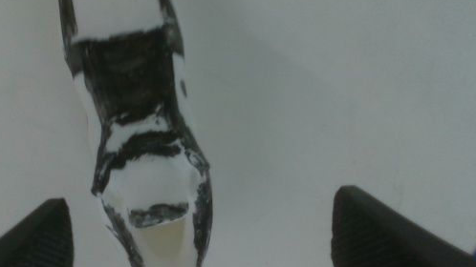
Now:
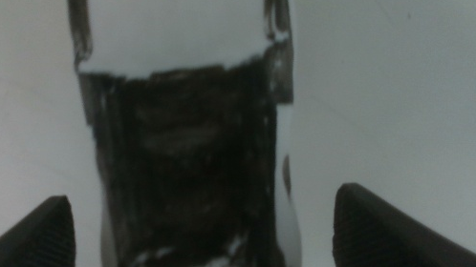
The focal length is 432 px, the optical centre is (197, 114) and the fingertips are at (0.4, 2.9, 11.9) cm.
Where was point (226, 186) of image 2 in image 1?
[150, 84]
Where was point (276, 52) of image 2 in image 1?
[168, 27]
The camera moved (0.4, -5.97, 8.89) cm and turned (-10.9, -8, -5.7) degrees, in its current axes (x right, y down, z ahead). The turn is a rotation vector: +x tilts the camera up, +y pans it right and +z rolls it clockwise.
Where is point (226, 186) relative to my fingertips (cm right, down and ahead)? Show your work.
Same point in image 1: (150, 84)
Lens distortion: small
Without the rotation = (150, 84) rotated by (10.9, 8, 5.7) degrees = (218, -2)
Shift in y = -2 - 186 = -188 px
Pixels from centre = -2 - 114 = -116 px
Depth = (focal length × move down - pixels from centre × move ahead) / shift = (432 × (-5.97) - (-116) × 8.89) / (-188) = (-2579.04 - (-1031.24)) / (-188) = -1547.8 / (-188) = 8.2 cm
Right of the camera = (x - centre x) × depth / focal length = (226 - 197) × 8.2 / 432 = 0.6 cm
Down from the camera = (y - centre y) × depth / focal length = (186 - 114) × 8.2 / 432 = 1.4 cm
Offset = (right, down, depth) - fingertips = (0.6, 1.4, 8.2) - (0.4, 2.9, 11.9) = (0.2, -1.5, -3.7) cm
If I closed now, would that point be between the fingertips? no
